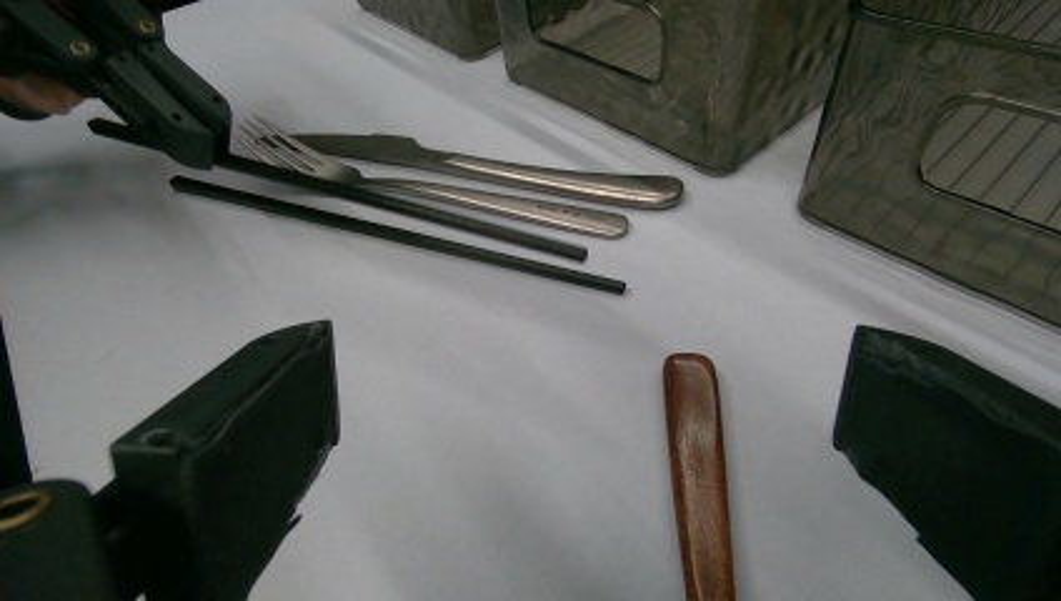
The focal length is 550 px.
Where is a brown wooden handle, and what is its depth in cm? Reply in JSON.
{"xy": [691, 381], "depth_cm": 16.1}
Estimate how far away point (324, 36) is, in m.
0.388
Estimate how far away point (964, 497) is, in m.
0.068
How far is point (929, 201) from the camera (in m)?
0.169
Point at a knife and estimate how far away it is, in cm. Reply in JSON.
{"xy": [629, 191], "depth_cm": 22.4}
